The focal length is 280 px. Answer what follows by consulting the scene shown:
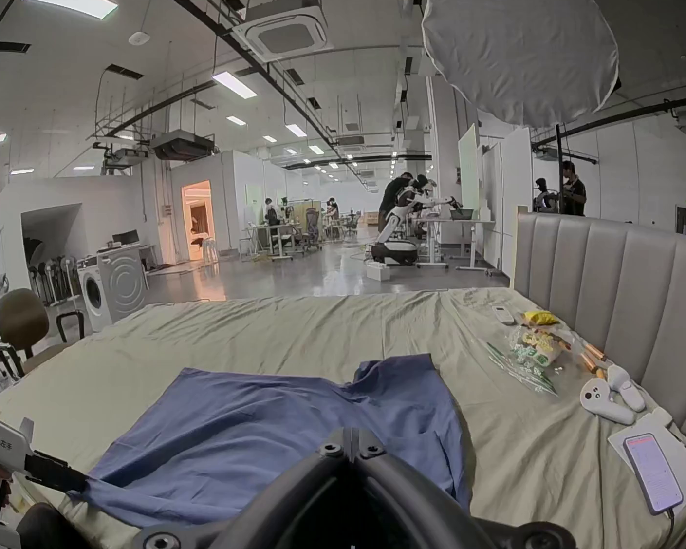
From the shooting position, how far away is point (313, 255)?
5812 mm

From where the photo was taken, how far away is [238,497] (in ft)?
0.910

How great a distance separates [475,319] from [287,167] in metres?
7.359

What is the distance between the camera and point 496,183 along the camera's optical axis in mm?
3252

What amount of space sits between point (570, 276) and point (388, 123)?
778.2 centimetres

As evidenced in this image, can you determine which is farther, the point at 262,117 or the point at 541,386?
the point at 262,117

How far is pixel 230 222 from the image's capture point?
698.2cm

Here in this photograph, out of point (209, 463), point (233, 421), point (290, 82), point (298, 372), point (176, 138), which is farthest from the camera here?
point (290, 82)

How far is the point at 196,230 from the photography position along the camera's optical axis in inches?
283.59

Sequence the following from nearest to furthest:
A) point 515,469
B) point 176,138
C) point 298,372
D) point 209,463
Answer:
point 515,469 → point 209,463 → point 298,372 → point 176,138

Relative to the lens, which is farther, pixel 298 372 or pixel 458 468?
pixel 298 372

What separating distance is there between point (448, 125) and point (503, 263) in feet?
12.232

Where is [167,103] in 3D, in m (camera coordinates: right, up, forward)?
(-3.511, 3.581, 4.221)

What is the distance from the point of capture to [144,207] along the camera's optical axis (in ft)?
20.683

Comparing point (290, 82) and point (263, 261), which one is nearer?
point (263, 261)

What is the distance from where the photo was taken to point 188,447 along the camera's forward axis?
0.361 metres

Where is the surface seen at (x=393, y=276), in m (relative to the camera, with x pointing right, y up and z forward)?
(0.655, -0.025, 3.580)

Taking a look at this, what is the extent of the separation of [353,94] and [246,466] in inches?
339.43

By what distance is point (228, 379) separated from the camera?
57.6 cm

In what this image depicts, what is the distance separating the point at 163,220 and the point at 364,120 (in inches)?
245.47

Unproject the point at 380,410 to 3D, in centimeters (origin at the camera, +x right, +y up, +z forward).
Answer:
(6.5, -23.7, 44.1)

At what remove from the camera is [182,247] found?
704.9cm

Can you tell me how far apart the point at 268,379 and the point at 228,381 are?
101 millimetres
